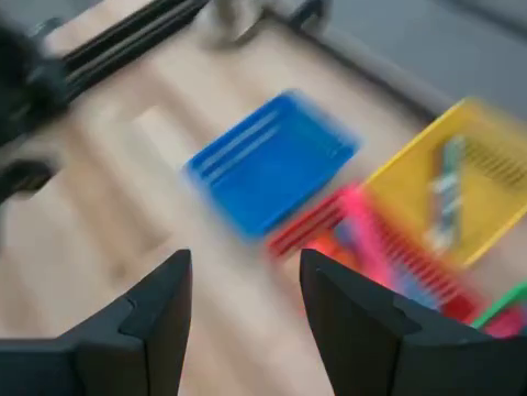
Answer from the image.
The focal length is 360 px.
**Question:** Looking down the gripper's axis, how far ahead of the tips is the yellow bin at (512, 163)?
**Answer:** 255 millimeters

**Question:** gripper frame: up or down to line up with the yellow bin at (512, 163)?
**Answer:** down

